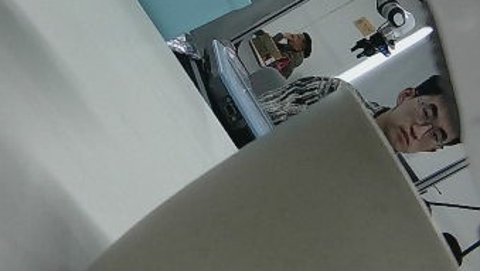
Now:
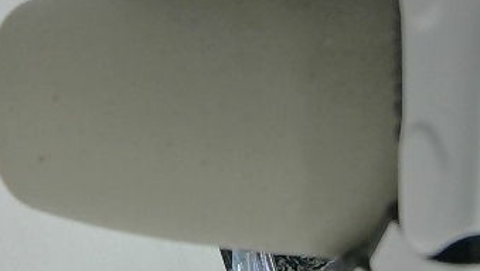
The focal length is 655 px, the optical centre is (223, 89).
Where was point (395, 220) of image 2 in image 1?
on the gripper
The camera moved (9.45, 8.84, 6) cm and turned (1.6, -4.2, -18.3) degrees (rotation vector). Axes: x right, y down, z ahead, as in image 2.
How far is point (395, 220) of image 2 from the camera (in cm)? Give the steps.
Same point in image 1: it moves with the camera, so can't triangulate
Estimated depth ≈ 9.2 cm
